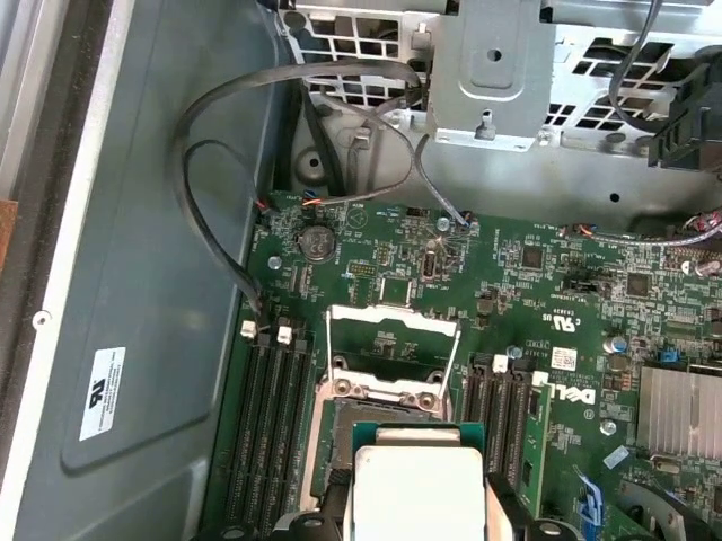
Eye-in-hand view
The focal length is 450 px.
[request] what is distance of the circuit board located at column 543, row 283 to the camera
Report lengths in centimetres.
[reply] 25.0
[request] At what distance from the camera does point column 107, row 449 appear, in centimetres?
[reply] 16.0
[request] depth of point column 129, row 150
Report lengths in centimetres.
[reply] 14.8
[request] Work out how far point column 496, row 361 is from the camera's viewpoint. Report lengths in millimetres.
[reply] 228
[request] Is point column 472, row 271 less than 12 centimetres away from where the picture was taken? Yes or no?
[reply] no
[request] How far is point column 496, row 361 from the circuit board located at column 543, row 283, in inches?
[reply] 2.2
